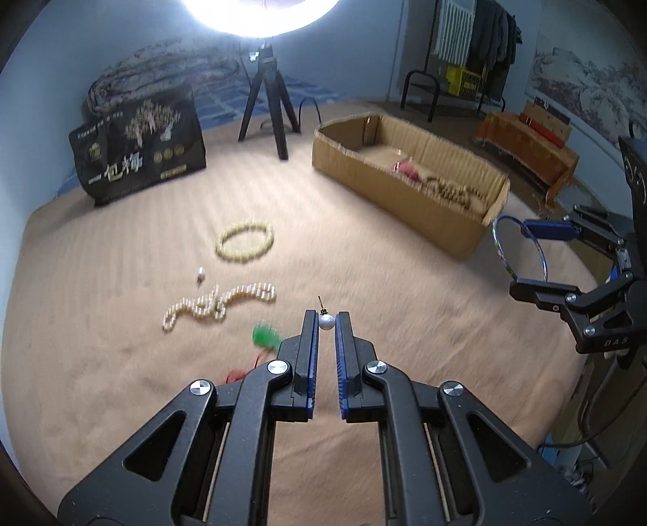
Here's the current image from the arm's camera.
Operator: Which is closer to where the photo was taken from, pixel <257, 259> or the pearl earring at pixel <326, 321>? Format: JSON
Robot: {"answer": "pearl earring at pixel <326, 321>"}
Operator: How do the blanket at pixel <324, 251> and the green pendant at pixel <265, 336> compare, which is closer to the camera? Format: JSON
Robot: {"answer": "green pendant"}
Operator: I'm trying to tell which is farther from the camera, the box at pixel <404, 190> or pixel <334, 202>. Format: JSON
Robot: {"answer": "pixel <334, 202>"}
